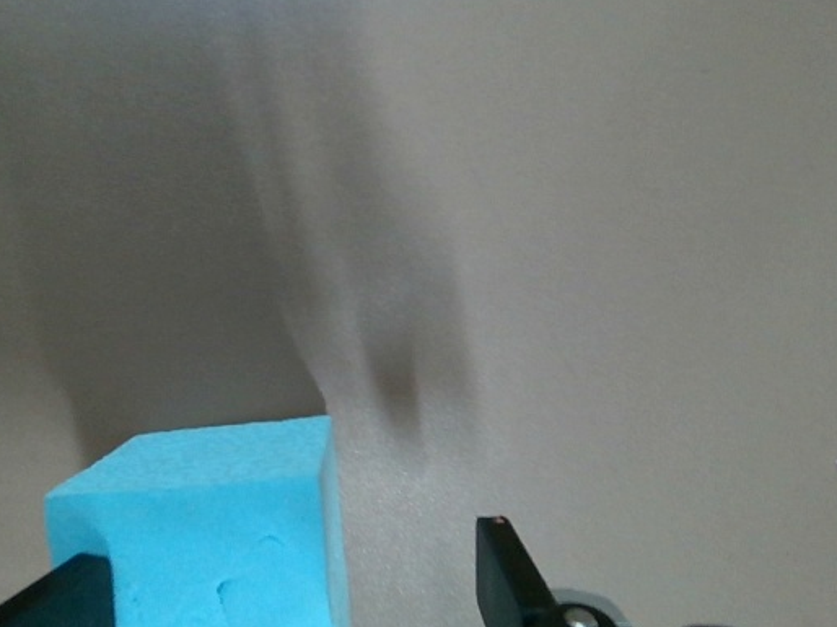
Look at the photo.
Input: Side of the light blue foam cube at pixel (210, 557) with respect to the end effector: left or right? Answer in a sentence.
Output: The answer is left.
